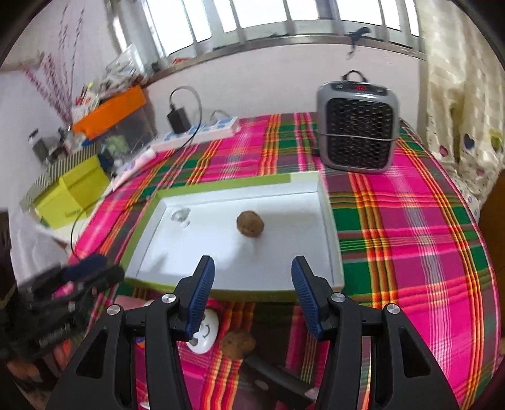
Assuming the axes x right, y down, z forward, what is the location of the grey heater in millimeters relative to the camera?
(136, -107, 201)
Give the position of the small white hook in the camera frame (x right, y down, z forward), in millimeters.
(-97, 6, 255)
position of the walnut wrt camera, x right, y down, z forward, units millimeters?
(-1, 13, 206)
